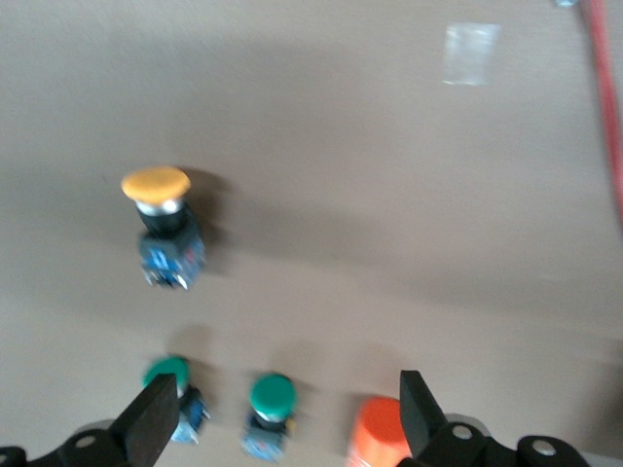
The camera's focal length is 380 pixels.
### To put the orange cylinder where the green button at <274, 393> is, should it go right or left in the photo?
(A) left
(B) right
(A)

### The orange cylinder is the destination. Which way should the yellow-orange cap at <154, 185> be pushed: left or right?
(A) left
(B) right
(B)

### In the image, does the yellow-orange cap at <154, 185> appear up or down from the orange cylinder?
(A) down
(B) up
(B)

